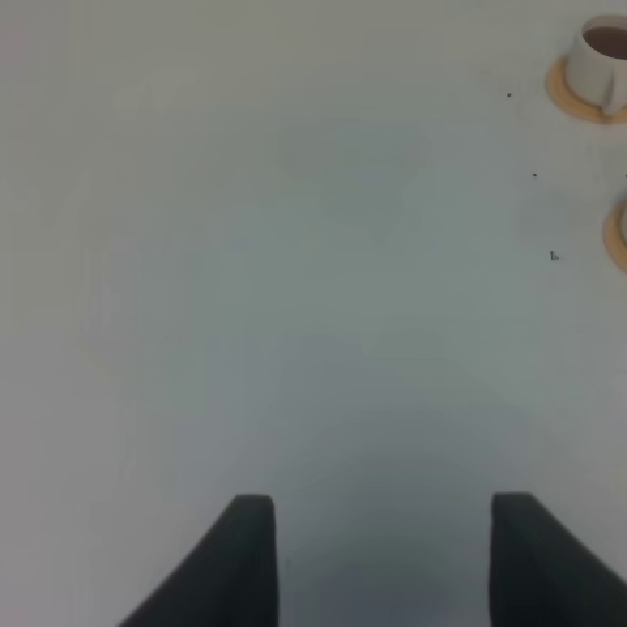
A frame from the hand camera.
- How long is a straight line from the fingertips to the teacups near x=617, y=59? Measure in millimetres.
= 385
